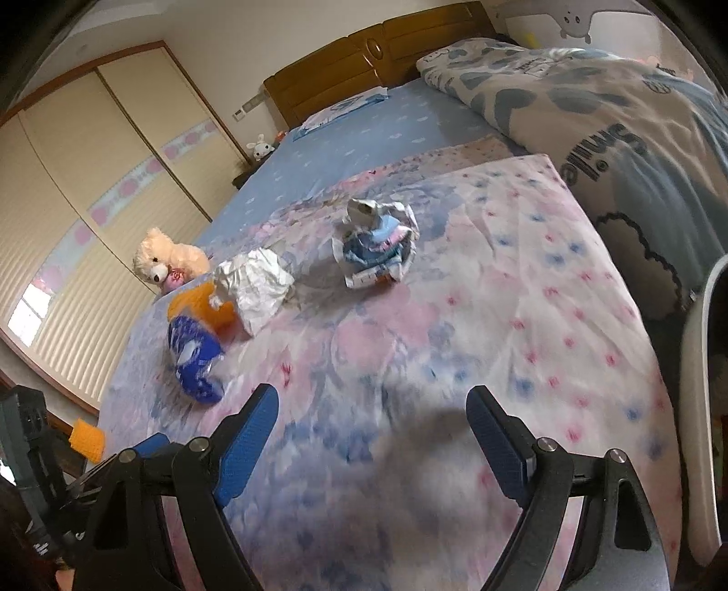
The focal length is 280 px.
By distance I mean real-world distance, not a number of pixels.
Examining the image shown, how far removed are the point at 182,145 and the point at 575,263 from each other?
8.020 ft

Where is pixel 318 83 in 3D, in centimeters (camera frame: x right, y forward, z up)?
(-39.3, 158.4, 174.1)

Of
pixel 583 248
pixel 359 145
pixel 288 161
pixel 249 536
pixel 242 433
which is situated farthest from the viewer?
pixel 288 161

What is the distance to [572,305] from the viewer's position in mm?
128

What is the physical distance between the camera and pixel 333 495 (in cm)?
12.4

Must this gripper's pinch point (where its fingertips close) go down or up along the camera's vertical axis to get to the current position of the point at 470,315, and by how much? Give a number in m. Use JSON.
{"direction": "up", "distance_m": 0.034}

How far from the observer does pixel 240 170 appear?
2.138 metres

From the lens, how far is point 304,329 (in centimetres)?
21.6

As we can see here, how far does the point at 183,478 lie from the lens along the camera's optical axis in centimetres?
5.2

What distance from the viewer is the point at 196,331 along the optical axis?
202 millimetres

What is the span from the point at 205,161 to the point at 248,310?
232.1cm

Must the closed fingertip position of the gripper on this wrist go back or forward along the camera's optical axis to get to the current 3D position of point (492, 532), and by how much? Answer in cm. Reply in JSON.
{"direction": "back", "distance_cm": 4.8}

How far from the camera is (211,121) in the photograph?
1771mm

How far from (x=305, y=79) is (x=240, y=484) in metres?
2.413

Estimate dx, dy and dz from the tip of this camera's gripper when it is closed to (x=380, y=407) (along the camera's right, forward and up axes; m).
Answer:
(0.004, 0.018, -0.016)

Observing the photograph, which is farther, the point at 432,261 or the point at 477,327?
the point at 432,261

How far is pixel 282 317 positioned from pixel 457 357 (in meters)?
0.160

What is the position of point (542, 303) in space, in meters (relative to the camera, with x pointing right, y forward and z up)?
(0.099, 0.138, 0.005)

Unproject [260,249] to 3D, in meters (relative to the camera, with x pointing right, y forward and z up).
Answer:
(-0.096, 0.229, 0.055)

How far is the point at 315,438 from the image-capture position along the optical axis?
152 mm

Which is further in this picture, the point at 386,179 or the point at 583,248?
the point at 386,179

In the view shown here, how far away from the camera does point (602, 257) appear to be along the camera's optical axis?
0.444ft

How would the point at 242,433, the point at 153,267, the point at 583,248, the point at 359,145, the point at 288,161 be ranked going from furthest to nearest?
the point at 288,161 > the point at 359,145 > the point at 153,267 > the point at 583,248 > the point at 242,433

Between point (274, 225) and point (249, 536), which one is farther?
point (274, 225)

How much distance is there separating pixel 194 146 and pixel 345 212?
2.257 meters

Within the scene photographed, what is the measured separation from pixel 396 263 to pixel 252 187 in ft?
4.060

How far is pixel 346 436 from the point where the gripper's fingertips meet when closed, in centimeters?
3.9
